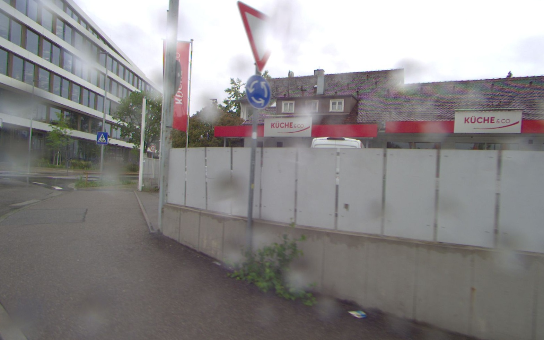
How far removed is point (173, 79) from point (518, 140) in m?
19.1

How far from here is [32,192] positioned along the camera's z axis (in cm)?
1241

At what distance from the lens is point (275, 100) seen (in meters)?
4.38

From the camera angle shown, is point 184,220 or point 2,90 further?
point 2,90

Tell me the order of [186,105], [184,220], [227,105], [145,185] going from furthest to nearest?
[227,105] → [186,105] → [145,185] → [184,220]

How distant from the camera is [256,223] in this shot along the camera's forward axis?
4345 millimetres

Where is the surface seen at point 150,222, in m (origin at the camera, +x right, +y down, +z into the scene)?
(-2.42, 1.01, 6.80)

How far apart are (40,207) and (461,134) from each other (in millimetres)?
18786

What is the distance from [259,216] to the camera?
4.44 m

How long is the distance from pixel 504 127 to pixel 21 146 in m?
28.3

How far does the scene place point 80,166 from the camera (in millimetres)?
40677

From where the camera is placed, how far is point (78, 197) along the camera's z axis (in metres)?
11.3

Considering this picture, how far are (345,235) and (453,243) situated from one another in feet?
3.48

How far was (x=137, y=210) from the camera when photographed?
838 centimetres

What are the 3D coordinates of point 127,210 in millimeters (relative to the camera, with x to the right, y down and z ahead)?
(-3592, 968, 8481)

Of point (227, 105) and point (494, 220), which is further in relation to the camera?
point (227, 105)

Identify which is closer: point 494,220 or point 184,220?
point 494,220

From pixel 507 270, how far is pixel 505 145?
22115mm

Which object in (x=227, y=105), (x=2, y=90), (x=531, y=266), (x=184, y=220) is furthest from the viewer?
(x=2, y=90)

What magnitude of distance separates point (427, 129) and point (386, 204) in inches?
628

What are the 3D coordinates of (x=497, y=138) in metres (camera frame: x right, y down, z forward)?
(12.13, -1.60, 18.41)

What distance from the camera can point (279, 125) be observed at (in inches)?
747

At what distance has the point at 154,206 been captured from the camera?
956 centimetres
